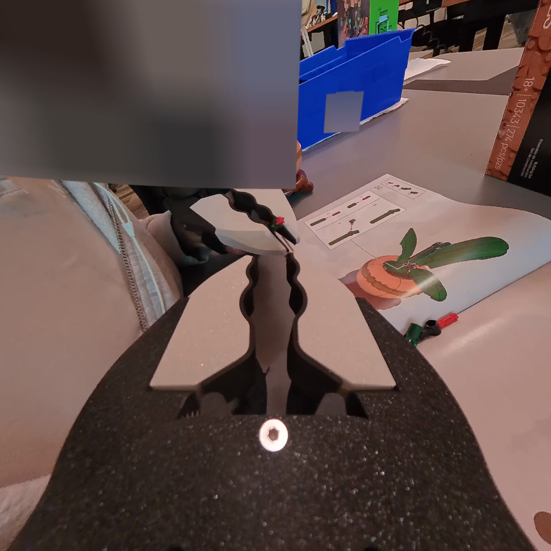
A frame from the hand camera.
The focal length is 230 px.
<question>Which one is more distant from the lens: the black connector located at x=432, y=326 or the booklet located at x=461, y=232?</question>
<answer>The booklet</answer>
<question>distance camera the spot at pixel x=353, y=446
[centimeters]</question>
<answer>About 4.8 centimeters</answer>
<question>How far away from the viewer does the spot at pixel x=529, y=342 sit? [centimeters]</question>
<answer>About 14.1 centimeters</answer>
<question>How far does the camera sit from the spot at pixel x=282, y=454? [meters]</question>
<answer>About 0.046 meters</answer>
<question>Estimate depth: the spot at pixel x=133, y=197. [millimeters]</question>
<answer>About 2588 millimeters</answer>
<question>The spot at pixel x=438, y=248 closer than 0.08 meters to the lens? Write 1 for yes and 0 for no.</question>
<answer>0</answer>
